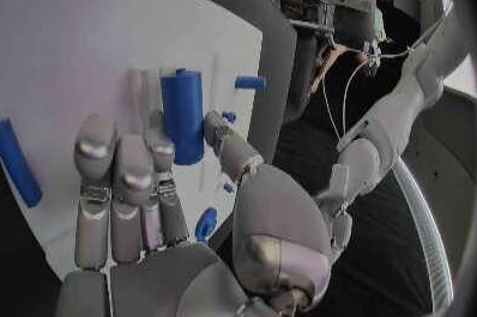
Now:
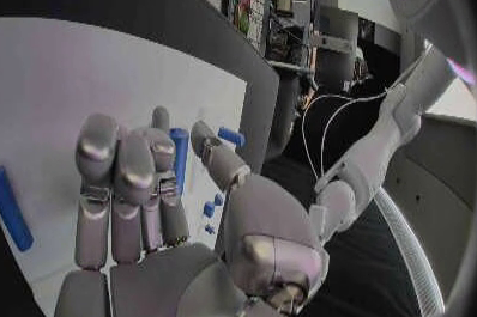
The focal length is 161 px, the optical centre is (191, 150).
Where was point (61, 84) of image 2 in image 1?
[68, 29]
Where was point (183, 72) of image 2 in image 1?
[197, 15]
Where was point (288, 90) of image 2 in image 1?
[306, 49]
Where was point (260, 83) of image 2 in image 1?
[277, 36]
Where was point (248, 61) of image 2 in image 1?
[264, 13]
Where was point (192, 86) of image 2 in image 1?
[207, 30]
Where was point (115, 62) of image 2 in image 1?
[124, 4]
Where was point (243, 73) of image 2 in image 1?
[260, 23]
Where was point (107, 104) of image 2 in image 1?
[118, 47]
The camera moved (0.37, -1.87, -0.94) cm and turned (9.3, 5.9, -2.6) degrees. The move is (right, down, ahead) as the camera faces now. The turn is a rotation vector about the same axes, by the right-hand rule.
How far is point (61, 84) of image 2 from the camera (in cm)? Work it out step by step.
In image 1: (68, 29)
Lens distortion: too large to triangulate
Depth by eye ~ 8.8 cm
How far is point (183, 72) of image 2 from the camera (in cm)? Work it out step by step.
In image 1: (197, 15)
Lens distortion: too large to triangulate
Depth by eye ~ 17.5 cm
